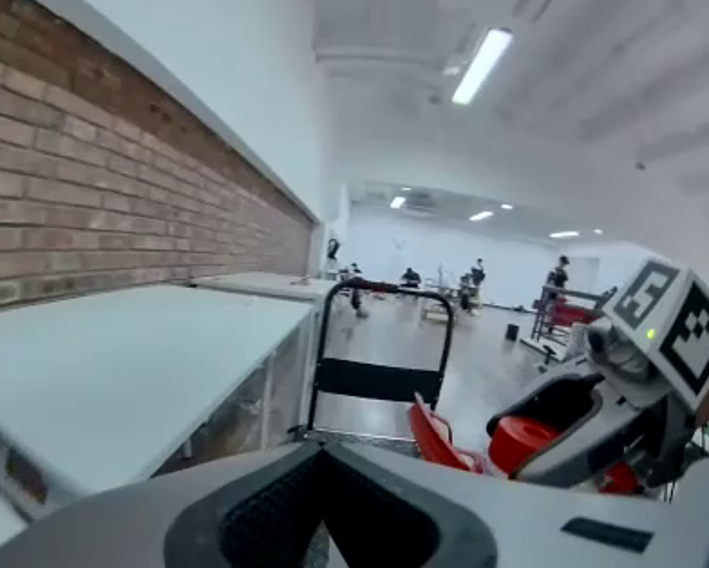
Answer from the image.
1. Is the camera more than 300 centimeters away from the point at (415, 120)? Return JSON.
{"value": true}
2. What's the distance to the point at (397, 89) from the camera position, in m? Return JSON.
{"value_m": 3.408}
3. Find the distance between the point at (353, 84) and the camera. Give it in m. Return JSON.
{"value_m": 3.151}
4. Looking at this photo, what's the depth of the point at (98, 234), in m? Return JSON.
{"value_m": 0.578}
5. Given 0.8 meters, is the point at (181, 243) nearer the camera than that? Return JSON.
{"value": false}
